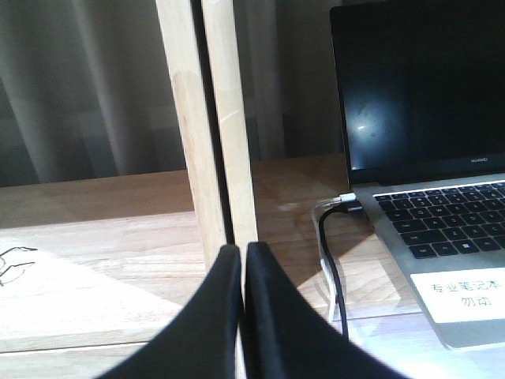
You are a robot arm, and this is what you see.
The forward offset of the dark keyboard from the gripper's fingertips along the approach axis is 237 mm.
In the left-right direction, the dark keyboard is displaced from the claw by 209 mm right.
